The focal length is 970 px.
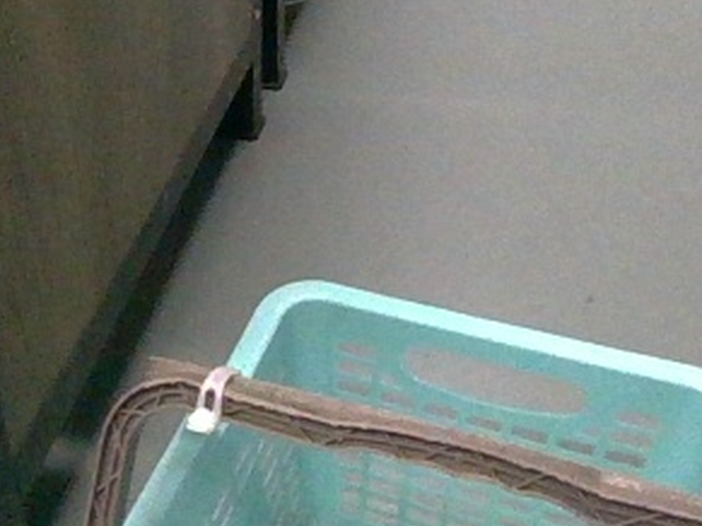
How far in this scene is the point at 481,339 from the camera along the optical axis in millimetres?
577

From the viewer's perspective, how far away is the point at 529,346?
1.888 feet

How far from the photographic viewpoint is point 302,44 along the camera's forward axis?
1.24m

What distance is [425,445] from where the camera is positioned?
365 millimetres

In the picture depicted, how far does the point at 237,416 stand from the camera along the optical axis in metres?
0.38

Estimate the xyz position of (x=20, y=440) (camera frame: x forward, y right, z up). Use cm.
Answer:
(53.8, -18.4, -9.8)

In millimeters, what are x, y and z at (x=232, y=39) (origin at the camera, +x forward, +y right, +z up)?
(909, -114, 216)

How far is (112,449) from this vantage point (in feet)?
1.30

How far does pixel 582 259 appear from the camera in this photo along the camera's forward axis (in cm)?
90.4

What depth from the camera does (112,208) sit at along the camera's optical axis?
634mm

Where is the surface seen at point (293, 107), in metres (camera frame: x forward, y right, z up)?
(1.104, -0.068, 0.181)

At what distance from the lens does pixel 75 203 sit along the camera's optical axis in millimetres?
566
